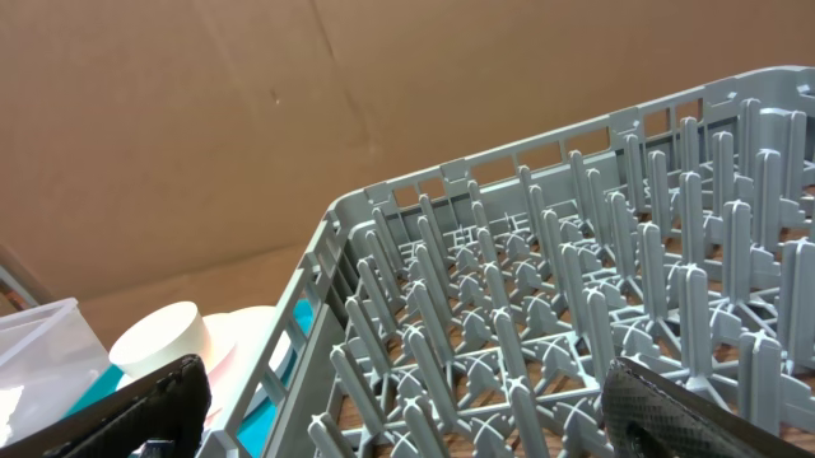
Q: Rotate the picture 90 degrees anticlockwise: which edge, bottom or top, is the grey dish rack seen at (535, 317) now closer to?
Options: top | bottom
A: top
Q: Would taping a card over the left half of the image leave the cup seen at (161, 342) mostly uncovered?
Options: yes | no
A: no
